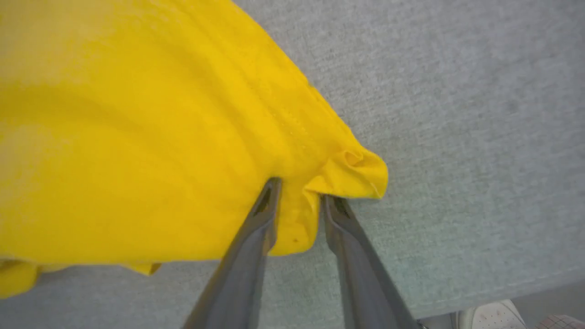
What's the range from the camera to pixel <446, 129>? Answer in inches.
Roughly 3.4 in from the viewpoint.
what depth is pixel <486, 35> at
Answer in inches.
Maybe 3.2 in.
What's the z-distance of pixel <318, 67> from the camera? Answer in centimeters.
9.4 cm from the camera.
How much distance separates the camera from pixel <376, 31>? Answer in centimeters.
Pixel <376, 31> sits about 8.8 cm away.
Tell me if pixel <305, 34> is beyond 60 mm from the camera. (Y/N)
Y
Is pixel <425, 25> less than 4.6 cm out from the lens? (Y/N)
N
